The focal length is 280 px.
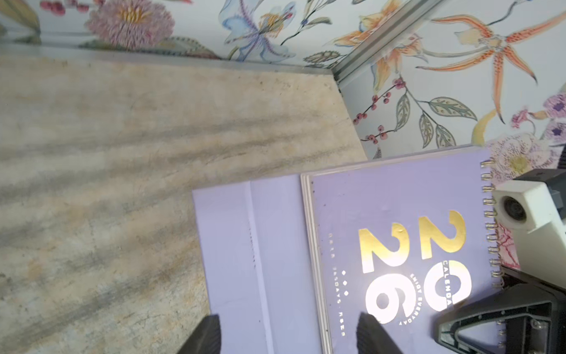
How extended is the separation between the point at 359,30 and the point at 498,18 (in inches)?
9.33

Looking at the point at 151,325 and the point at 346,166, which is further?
the point at 151,325

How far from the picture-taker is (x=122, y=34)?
33.3 cm

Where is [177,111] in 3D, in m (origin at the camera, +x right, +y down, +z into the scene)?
(-0.133, -0.078, 0.356)

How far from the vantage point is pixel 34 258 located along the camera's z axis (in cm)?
23.2

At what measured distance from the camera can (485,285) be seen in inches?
7.86

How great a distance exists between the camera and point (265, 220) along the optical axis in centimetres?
18.4

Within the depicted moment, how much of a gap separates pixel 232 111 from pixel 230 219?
0.851ft

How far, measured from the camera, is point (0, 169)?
238 mm

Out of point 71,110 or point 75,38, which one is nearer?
point 71,110

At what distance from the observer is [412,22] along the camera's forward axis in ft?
1.798

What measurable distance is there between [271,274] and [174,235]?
162 millimetres

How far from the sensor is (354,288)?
0.188 meters

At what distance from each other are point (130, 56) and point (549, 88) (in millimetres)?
629

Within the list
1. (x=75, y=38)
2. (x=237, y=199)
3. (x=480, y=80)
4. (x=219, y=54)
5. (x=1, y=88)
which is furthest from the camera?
(x=480, y=80)

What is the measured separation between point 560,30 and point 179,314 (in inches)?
25.62

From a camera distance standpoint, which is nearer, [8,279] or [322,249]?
[322,249]

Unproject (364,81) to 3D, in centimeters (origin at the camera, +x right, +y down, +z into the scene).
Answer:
(19.5, -21.4, 65.8)

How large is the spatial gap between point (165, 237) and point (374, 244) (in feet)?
0.711

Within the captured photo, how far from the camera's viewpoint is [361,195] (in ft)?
0.611

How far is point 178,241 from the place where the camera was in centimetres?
30.5

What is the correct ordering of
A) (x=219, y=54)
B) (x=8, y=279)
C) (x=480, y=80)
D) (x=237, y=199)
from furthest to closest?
(x=480, y=80) > (x=219, y=54) > (x=8, y=279) > (x=237, y=199)

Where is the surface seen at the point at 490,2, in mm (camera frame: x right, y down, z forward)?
(361, -284, 471)
